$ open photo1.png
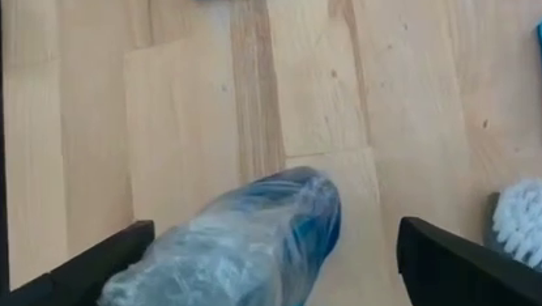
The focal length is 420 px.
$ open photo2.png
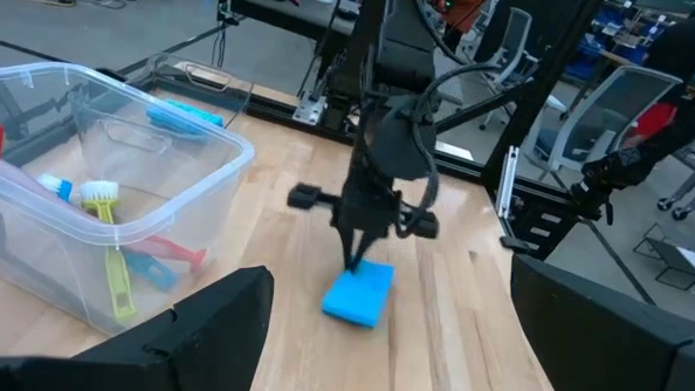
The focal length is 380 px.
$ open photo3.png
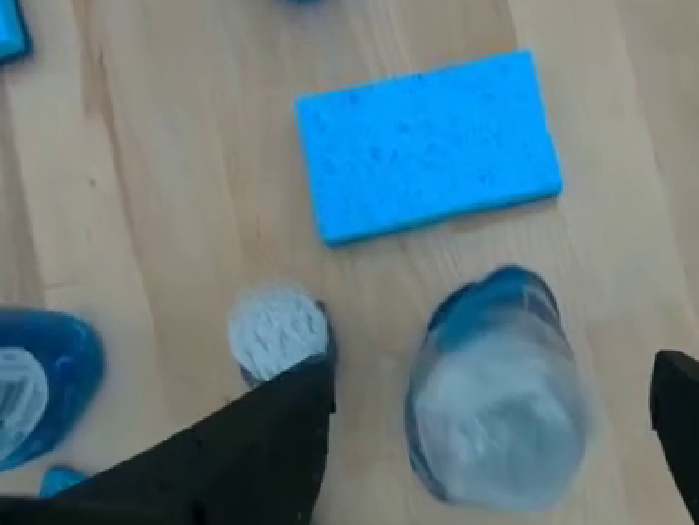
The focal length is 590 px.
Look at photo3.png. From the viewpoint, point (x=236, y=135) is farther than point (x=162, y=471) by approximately 8.3 in.
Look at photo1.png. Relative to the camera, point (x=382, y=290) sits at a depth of 8.8 in.
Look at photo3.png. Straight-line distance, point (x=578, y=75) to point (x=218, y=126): 6.5 in.
